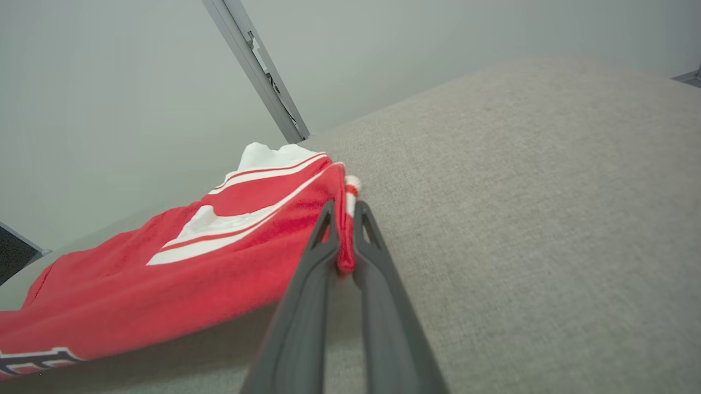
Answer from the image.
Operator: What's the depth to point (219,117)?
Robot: 645 millimeters.
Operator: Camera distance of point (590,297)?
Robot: 119 millimeters.
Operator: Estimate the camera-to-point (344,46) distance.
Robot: 570 millimeters.
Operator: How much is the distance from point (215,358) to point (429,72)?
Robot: 640 millimeters.
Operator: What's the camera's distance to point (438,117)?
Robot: 283 millimeters.
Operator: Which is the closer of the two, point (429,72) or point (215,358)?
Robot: Point (215,358).
